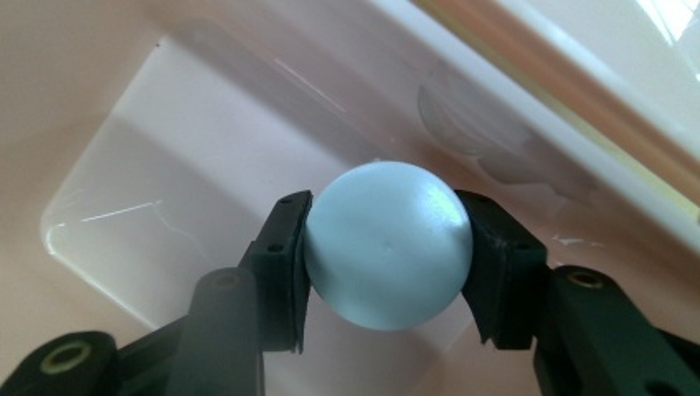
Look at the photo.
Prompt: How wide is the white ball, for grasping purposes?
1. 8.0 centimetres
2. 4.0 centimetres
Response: 2

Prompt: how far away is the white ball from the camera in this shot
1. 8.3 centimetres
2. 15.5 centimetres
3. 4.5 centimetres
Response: 1

